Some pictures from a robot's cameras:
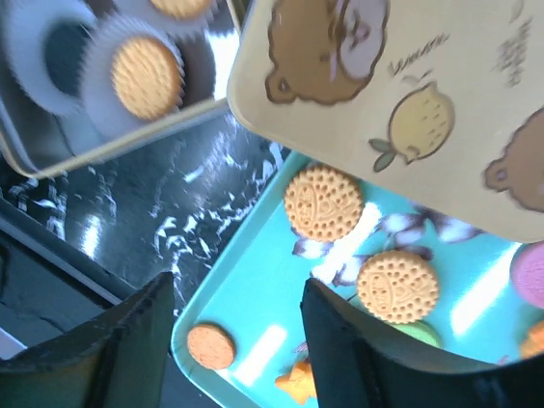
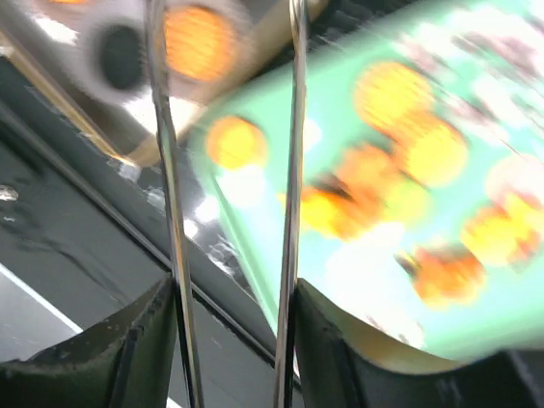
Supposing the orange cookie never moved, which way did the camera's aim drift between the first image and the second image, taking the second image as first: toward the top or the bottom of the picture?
The top
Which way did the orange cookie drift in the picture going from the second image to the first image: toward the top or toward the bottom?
Toward the bottom
